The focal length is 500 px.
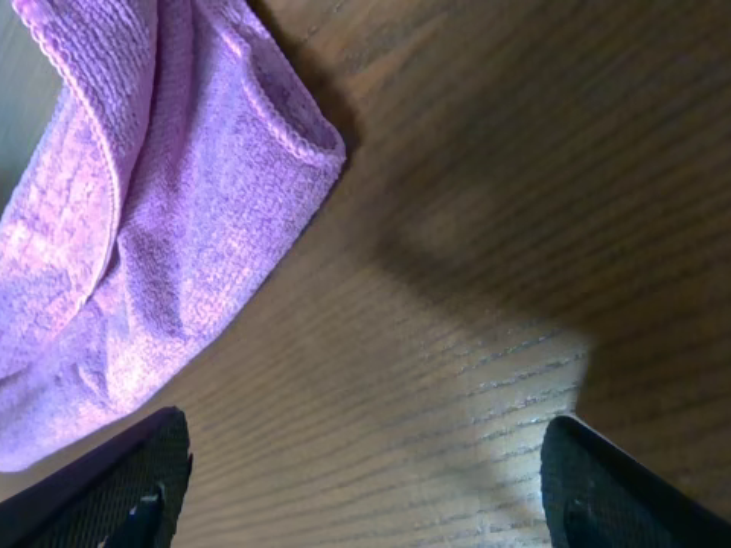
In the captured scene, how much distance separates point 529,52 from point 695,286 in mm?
58

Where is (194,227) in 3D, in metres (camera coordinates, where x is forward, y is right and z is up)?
(0.156, -0.054, 0.015)

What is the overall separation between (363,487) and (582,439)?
8.2cm

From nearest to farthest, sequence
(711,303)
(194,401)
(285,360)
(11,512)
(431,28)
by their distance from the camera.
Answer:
(11,512) < (711,303) < (431,28) < (285,360) < (194,401)

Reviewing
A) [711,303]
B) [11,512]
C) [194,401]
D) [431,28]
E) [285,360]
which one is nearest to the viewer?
[11,512]

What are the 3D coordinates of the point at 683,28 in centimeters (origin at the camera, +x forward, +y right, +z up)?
(8.8, 5.7, 4.4)

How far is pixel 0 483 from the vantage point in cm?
36.6

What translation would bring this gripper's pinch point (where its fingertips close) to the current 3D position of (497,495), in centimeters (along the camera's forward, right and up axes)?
(2.4, 3.2, -1.9)

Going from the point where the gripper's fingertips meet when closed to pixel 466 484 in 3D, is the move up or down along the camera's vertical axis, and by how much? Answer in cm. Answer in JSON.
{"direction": "down", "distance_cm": 1.8}

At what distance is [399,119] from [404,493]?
101 mm

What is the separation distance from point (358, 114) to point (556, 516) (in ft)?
0.34

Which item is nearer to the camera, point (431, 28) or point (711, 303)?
point (711, 303)

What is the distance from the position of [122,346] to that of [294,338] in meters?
0.07

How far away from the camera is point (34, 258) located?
0.22 meters

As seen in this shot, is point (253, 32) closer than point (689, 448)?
No

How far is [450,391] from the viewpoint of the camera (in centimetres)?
12.4

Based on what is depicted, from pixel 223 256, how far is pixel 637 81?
0.11 metres

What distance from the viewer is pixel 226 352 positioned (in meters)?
0.18

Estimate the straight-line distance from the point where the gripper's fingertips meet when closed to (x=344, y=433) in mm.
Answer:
55

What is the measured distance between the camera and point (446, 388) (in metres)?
0.12

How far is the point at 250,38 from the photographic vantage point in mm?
144

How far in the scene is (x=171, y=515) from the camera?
87mm

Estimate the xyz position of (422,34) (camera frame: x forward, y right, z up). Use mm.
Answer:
(120, 14, 59)

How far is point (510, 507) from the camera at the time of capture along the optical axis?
117 millimetres

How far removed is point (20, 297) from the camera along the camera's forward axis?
22.4 centimetres

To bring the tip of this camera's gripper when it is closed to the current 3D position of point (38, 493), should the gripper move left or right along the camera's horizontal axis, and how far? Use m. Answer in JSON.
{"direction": "left", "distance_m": 0.041}

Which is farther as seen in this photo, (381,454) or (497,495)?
(381,454)
